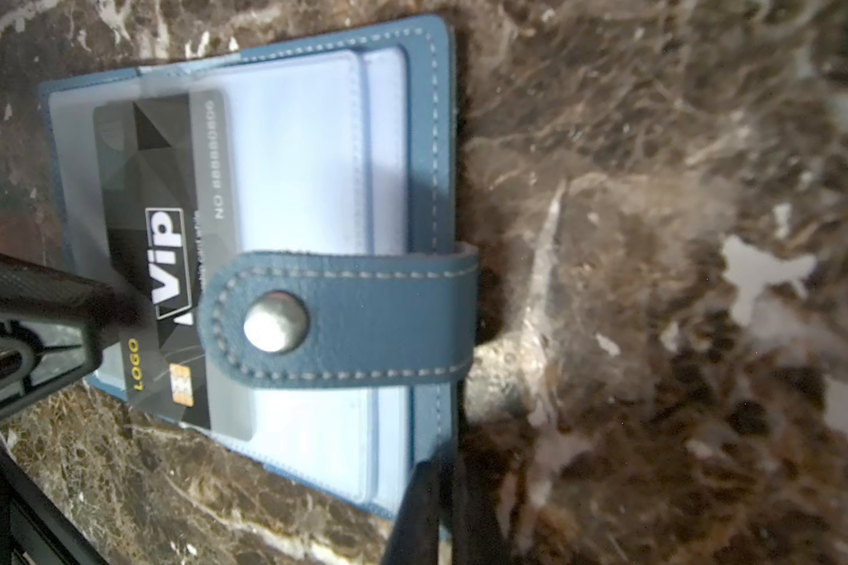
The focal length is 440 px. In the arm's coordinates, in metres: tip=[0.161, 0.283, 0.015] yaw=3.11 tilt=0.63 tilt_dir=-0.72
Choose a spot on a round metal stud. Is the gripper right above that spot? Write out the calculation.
Round metal stud: at (275, 325)
Going straight down, the gripper lands at: (448, 472)
Offset right in the picture ≈ -0.010 m
Offset up in the picture ≈ 0.039 m
Picture right, in the arm's axes = (cos(yaw), sin(yaw)) = (cos(3.11), sin(3.11)) = (-1.000, 0.032)
Picture up, in the arm's axes = (-sin(yaw), cos(yaw)) = (-0.032, -1.000)
Move = offset right × picture right + offset up × picture up = -0.010 × (-1.000, 0.032) + 0.039 × (-0.032, -1.000) = (0.009, -0.039) m
Goal = tip + move = (0.161, 0.283) + (0.009, -0.039) = (0.170, 0.244) m
Distance to move = √(0.009² + (-0.039)²) = 0.040 m
Lined up (within 0.02 m)? 0.040 ≥ 0.02, so no
